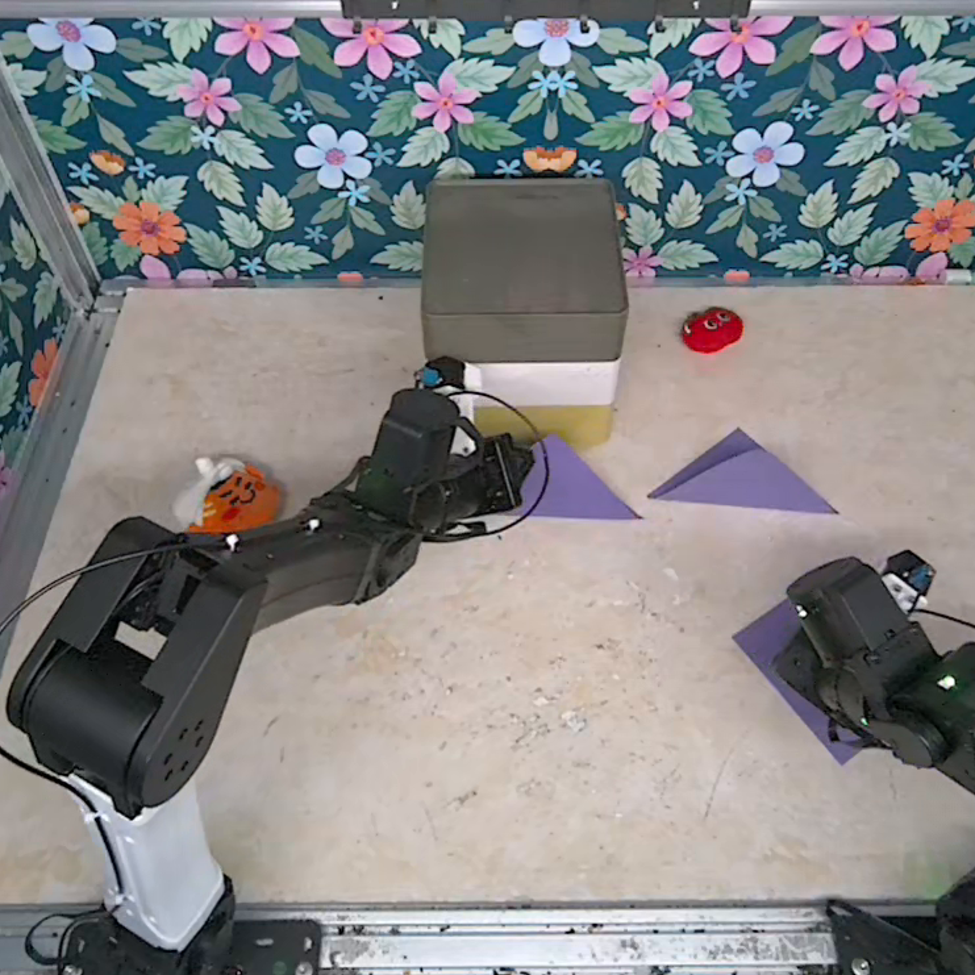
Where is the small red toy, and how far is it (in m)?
(716, 329), 1.141 m
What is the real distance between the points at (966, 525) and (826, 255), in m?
0.392
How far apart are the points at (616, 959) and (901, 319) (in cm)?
80.5
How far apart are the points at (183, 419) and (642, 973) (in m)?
0.723
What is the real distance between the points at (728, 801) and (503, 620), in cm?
25.9
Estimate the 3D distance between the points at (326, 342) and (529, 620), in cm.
43.1
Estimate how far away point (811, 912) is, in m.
0.784
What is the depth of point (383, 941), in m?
0.771
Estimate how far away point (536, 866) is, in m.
0.809
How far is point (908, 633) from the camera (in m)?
0.661
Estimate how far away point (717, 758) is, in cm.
86.1
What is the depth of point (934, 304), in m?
1.231
